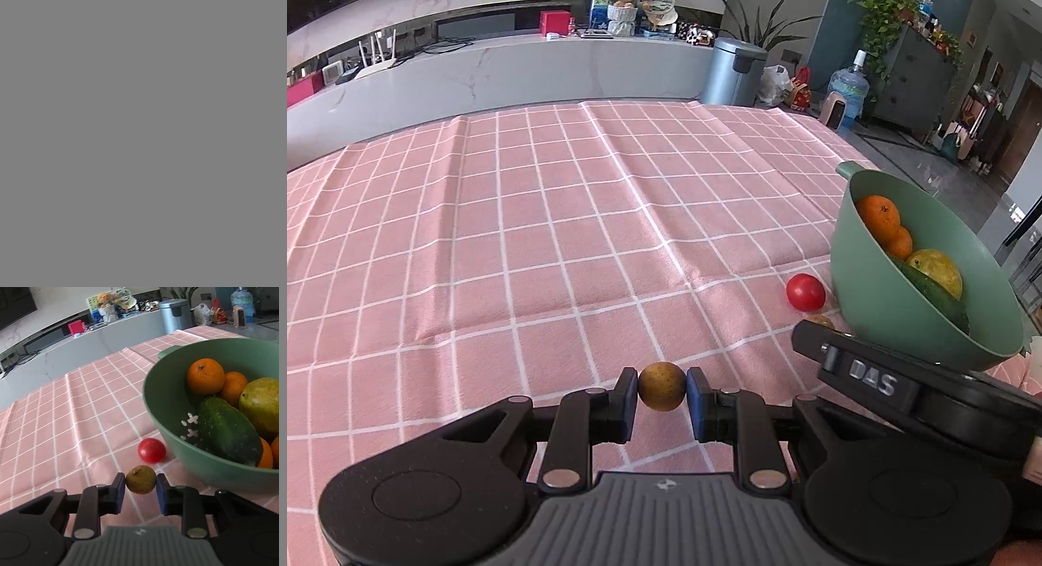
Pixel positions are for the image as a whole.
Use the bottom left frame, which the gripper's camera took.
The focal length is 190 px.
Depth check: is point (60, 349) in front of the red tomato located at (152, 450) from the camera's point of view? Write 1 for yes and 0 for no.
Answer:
0
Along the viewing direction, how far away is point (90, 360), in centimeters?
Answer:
157.6
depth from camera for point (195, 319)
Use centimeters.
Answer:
176.2
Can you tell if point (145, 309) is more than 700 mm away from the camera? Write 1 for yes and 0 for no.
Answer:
1
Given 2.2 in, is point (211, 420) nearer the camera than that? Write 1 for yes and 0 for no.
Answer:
0
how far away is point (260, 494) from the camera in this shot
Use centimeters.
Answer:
9.9
